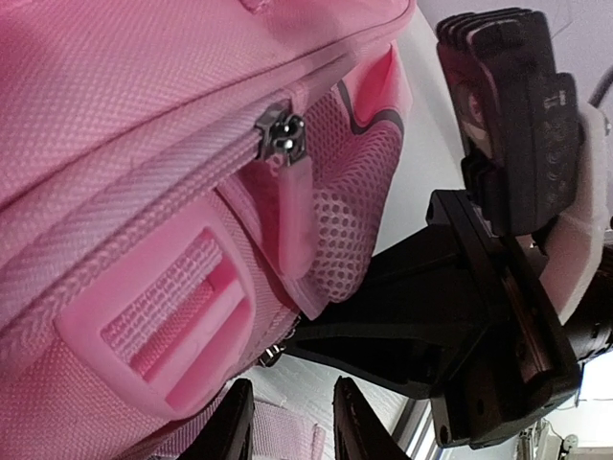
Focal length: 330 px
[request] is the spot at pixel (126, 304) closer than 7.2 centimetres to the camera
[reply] Yes.
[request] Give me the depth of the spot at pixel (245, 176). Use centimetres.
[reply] 7.4
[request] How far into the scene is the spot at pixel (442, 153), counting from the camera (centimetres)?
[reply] 32.5
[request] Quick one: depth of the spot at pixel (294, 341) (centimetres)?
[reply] 11.6
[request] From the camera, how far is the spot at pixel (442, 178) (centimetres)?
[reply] 31.0
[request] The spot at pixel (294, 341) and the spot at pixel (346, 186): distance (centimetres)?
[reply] 6.0
